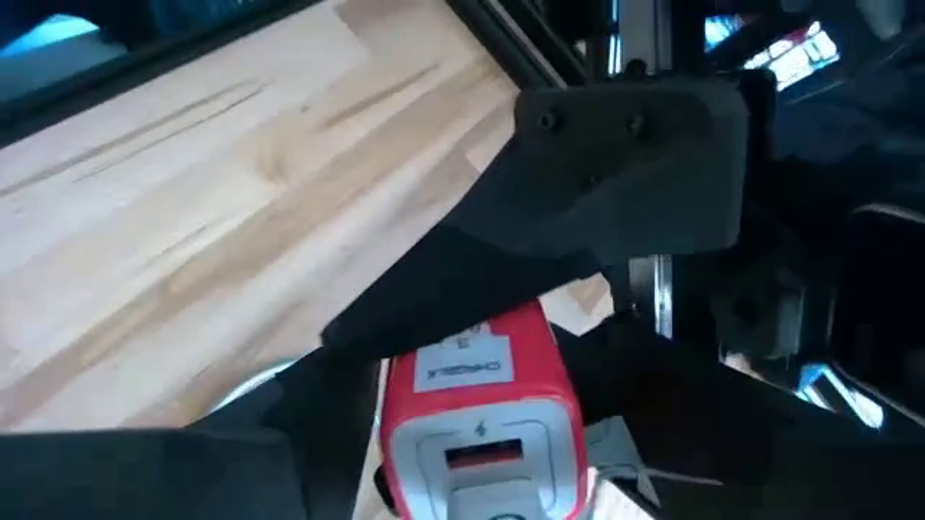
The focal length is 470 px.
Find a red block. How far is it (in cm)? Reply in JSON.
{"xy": [477, 412], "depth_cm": 7.0}
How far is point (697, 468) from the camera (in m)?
0.073
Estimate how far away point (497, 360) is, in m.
0.078
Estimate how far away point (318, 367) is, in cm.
7.9
